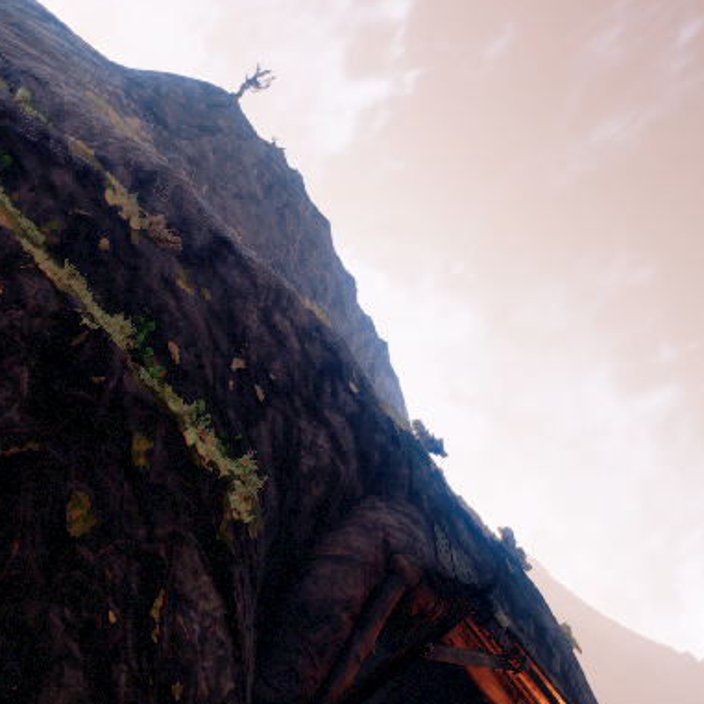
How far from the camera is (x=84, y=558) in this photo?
459 cm

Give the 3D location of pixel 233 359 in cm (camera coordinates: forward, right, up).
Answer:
(1224, -254, -14)

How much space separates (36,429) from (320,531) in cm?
798

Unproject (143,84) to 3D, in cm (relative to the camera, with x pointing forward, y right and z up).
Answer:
(3462, -1300, 1664)

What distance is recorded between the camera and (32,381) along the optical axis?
18.6 ft

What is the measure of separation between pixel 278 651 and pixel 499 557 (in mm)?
8693

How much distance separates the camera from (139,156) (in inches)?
667

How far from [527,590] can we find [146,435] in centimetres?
1378

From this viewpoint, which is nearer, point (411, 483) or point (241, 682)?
point (241, 682)

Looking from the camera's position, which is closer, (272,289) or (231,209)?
(272,289)

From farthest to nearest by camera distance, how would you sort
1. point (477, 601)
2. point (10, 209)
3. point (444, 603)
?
point (444, 603) > point (477, 601) > point (10, 209)

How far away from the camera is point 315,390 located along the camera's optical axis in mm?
14405

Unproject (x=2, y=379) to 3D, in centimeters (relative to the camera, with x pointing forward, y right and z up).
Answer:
(540, -344, -27)

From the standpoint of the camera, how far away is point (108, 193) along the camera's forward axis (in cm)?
1187

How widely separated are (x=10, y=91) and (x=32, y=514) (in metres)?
14.0

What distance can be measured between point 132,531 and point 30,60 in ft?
60.7

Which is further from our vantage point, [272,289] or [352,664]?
[272,289]

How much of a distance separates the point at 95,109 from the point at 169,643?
59.3 feet

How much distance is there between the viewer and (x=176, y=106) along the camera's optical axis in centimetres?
3633

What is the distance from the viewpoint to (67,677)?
3.88m

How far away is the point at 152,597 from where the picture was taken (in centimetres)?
498

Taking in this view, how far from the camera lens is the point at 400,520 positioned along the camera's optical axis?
519 inches

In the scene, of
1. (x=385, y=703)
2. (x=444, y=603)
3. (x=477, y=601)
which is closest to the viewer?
(x=477, y=601)
